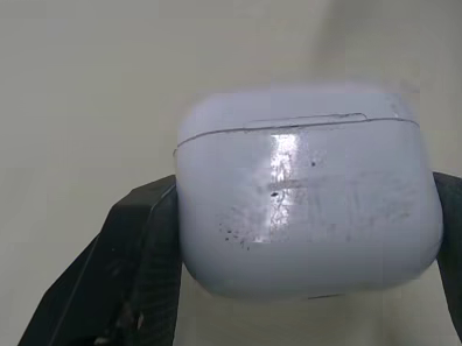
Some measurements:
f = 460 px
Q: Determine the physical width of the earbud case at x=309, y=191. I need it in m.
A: 0.049
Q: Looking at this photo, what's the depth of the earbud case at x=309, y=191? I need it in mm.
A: 83
